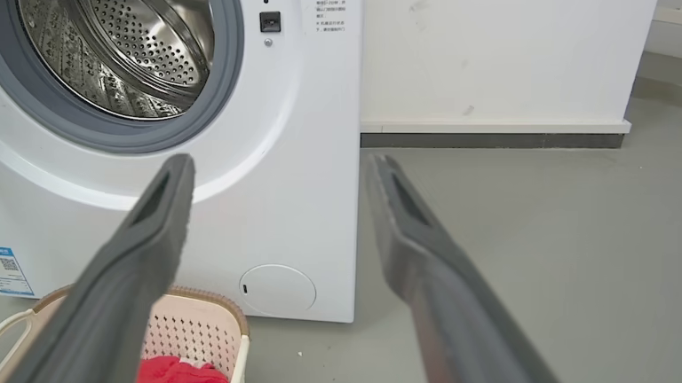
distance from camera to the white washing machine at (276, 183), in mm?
553 mm.
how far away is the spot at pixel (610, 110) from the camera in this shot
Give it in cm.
115 cm.
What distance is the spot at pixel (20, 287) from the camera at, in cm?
69 cm.
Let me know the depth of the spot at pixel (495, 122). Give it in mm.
1156 mm.
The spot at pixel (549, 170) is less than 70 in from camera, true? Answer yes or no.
Yes.
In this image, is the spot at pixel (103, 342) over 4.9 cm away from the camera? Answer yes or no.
Yes.
